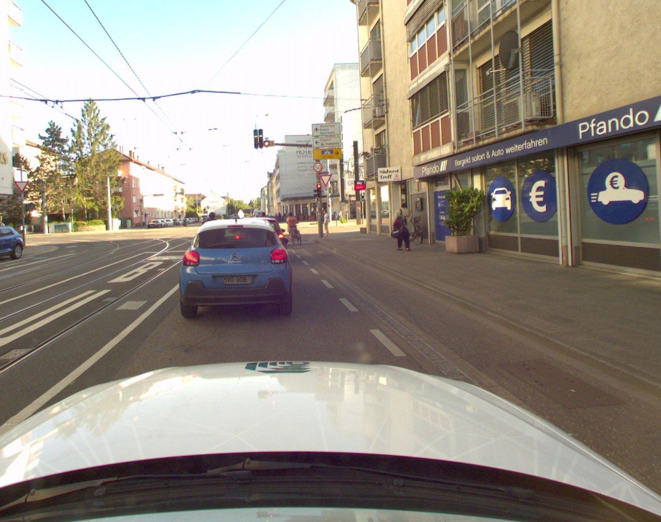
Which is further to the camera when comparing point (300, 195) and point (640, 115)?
point (300, 195)

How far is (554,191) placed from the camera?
372 inches

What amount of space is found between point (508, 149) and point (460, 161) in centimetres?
219

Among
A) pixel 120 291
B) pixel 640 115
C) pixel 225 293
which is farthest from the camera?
pixel 120 291

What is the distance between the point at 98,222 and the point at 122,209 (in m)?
10.4

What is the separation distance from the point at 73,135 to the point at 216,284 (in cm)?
6185

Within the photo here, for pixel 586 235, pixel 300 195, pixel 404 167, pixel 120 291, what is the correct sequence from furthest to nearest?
pixel 300 195 > pixel 404 167 > pixel 586 235 > pixel 120 291

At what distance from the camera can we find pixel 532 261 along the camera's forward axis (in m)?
10.0

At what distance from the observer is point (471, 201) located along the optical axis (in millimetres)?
11887

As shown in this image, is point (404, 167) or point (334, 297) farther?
point (404, 167)

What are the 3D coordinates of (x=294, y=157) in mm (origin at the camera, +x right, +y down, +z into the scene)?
(-6978, -19267, 72156)

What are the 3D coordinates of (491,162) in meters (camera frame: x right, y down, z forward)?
(4.23, -2.67, 11.15)

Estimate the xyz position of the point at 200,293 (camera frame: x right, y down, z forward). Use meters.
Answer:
(-1.89, 0.47, 5.51)

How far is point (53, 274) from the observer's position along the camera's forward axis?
1038cm

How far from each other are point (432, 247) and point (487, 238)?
224 cm

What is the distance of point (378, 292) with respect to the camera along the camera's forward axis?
7.88 meters

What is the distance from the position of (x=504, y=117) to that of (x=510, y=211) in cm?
252

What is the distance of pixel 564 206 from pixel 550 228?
0.85 m

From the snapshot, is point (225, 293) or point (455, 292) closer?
point (225, 293)

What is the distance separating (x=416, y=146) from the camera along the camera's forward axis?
14.6 metres

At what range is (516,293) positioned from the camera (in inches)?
269

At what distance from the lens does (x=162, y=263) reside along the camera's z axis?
12.3 m

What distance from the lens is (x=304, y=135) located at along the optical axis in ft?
237
